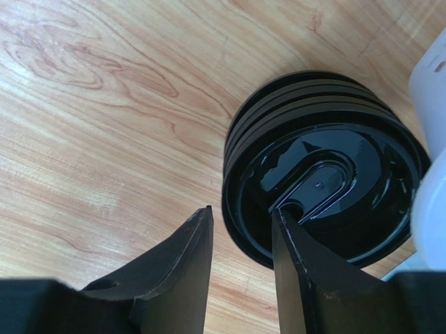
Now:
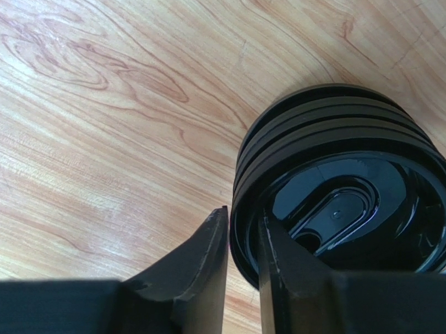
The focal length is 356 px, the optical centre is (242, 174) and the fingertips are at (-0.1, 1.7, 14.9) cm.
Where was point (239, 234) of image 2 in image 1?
[232, 212]
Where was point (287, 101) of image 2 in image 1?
[267, 87]
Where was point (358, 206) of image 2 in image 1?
[338, 178]
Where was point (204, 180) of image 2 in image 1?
[195, 171]
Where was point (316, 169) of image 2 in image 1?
[298, 145]
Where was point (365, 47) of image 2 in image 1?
[333, 38]
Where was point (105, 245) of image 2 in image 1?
[103, 243]
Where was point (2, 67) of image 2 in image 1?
[3, 72]
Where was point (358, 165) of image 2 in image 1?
[335, 139]
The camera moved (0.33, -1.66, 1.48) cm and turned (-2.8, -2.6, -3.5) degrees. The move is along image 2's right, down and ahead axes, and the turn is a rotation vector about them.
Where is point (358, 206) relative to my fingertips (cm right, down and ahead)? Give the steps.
Match in image 1: (338, 178)
Lens distortion: small
Without the rotation = (338, 178) rotated by (2.8, 2.6, 3.5) degrees = (356, 167)
Shift in y = 167 − 206 = -39 px
Pixels from centre = 167 − 174 = -7 px
Depth = (focal length × move down − pixels from centre × move ahead) ÷ shift = (356 × (-1.66) − (-7) × 1.48) ÷ (-39) = (-590.96 − (-10.36)) ÷ (-39) = -580.6 ÷ (-39) = 14.9 cm
Right of the camera = (x − centre x) × depth ÷ focal length = (358 − 242) × 14.9 ÷ 356 = 4.9 cm
Down from the camera = (y − centre y) × depth ÷ focal length = (206 − 174) × 14.9 ÷ 356 = 1.3 cm
Offset = (right, down, depth) − fingertips = (4.9, 1.3, 14.9) − (-0.1, 1.7, 14.9) = (5.0, -0.4, 0.0) cm
Is that point where the fingertips would close? maybe
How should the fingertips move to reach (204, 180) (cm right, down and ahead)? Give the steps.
Match in image 1: (195, 171)
Lens distortion: small
Without the rotation = (195, 171) rotated by (2.8, 2.6, 3.5) degrees = (212, 151)
Shift in y = 151 − 180 = -29 px
Pixels from centre = 151 − 174 = -23 px
Depth = (focal length × move down − pixels from centre × move ahead) ÷ shift = (356 × (-1.66) − (-23) × 1.48) ÷ (-29) = (-590.96 − (-34.04)) ÷ (-29) = -556.92 ÷ (-29) = 19.2 cm
Right of the camera = (x − centre x) × depth ÷ focal length = (204 − 242) × 19.2 ÷ 356 = -2.0 cm
Down from the camera = (y − centre y) × depth ÷ focal length = (180 − 174) × 19.2 ÷ 356 = 0.3 cm
Offset = (right, down, depth) − fingertips = (-2.0, 0.3, 19.2) − (-0.1, 1.7, 14.9) = (-1.9, -1.4, 4.3) cm
Is that point where the fingertips would close? no
